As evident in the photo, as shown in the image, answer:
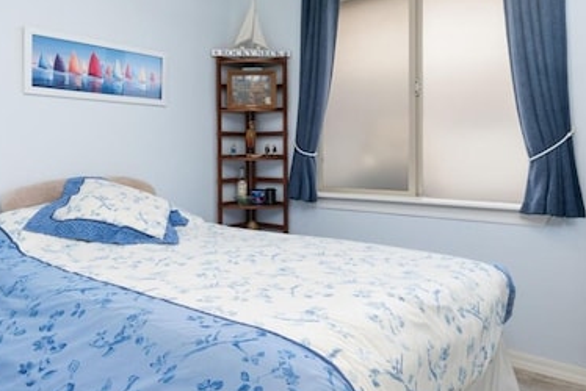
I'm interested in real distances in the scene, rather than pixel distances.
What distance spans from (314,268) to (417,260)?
461 mm

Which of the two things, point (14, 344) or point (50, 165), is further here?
point (50, 165)

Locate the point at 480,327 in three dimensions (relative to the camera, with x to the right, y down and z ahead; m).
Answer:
(0.62, 0.45, 1.73)

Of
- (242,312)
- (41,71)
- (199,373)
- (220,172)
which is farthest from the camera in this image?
(220,172)

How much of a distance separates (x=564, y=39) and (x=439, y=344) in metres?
2.03

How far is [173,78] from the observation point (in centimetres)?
331

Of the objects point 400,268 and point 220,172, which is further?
point 220,172

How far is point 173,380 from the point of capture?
0.99 meters

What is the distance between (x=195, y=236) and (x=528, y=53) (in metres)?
2.05

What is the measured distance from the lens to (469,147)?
3157 millimetres

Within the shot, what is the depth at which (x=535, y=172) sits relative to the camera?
9.12 feet

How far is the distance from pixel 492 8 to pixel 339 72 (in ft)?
3.47

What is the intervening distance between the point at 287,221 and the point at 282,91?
3.32 ft

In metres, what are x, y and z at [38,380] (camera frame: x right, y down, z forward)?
(-0.65, 0.47, 1.15)

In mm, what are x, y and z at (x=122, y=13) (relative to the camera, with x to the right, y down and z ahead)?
(-1094, -1169, 2946)

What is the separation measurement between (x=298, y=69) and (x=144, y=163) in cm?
139

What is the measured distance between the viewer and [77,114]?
8.92ft

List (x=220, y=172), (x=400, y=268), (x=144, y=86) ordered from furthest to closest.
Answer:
(x=220, y=172)
(x=144, y=86)
(x=400, y=268)

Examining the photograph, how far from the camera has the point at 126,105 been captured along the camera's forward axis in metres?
2.99

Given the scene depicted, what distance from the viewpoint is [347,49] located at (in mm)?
3607

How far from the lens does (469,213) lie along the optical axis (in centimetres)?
309

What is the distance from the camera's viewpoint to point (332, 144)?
12.2ft

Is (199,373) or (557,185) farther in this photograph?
(557,185)
